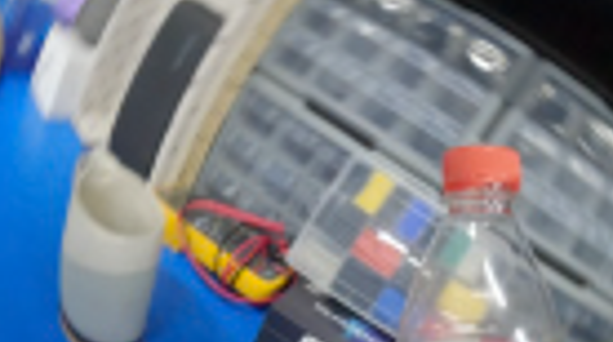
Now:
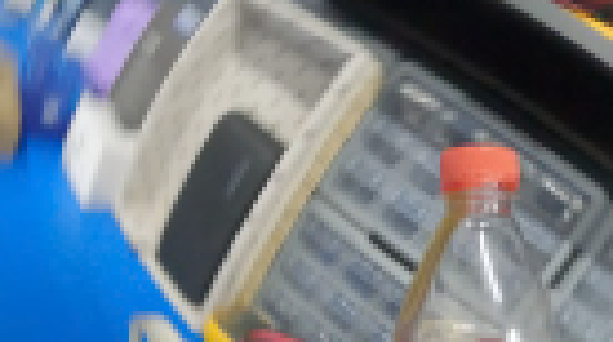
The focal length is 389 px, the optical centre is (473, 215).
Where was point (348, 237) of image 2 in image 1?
[286, 105]
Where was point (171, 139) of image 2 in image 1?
[127, 46]
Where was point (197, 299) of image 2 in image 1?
[142, 175]
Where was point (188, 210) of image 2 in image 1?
[139, 94]
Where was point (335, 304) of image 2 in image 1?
[272, 173]
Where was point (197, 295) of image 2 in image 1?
[142, 171]
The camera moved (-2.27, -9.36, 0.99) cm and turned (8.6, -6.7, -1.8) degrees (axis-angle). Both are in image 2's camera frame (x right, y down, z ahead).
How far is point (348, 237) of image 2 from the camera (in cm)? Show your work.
In image 1: (286, 105)
Lens distortion: too large to triangulate
Depth by eye ≈ 42.3 cm
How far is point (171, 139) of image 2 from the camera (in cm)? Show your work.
In image 1: (127, 46)
Lens distortion: too large to triangulate
Depth by eye ≈ 40.5 cm
